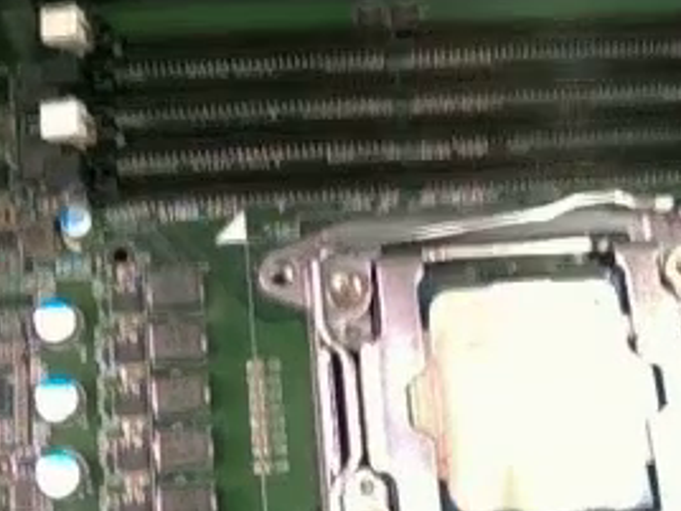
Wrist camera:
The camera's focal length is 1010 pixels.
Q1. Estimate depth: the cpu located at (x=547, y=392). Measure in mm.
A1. 198 millimetres

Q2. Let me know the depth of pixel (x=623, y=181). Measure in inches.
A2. 8.6 inches

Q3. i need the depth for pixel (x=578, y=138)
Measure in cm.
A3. 21.8 centimetres

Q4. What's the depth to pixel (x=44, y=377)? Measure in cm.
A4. 19.4 centimetres

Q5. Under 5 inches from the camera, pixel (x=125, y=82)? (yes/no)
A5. No

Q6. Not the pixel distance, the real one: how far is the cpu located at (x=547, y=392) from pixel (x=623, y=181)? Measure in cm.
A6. 5.0 centimetres

